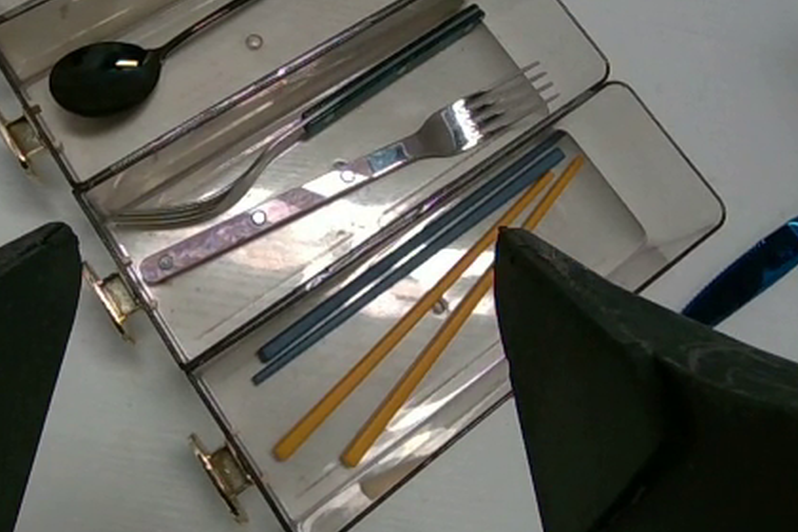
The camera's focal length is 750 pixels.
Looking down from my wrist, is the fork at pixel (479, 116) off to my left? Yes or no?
no
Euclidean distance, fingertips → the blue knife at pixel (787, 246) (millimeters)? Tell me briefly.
approx 342 mm
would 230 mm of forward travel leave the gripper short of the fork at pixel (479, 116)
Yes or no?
no
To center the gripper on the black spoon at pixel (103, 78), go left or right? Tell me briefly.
I'd say left.
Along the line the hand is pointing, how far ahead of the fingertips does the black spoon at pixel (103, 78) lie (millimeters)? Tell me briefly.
That'd be 158 mm.
